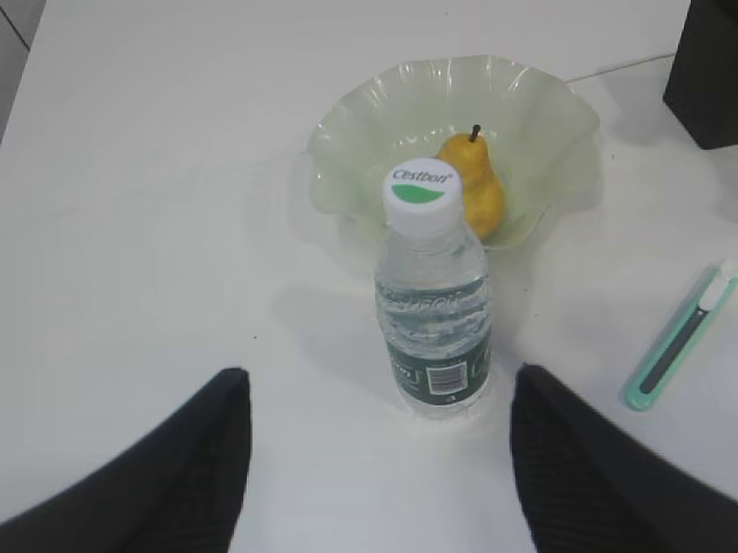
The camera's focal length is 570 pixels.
How far in front of the tool tip does the bottle sit along the gripper's axis, ignoring sideways offset, in millimeters? Answer in a sentence.
Answer:
The fingertips would draw even with the bottle after a forward move of 133 millimeters.
which way to nudge the arm for the bottle, left or right
Answer in a sentence.
Answer:
Horizontally, the bottle is offset from the gripper to the right.
Figure out whether the pear lies left or right of the hand. Answer in a sentence.
Answer:
Horizontally, the pear is offset from the gripper to the right.
Work out how far the gripper fingertips are from the green knife. Give it in millimeters. Answer in a sentence.
Answer:
Measured from the fingertips, the green knife is 297 millimeters away.
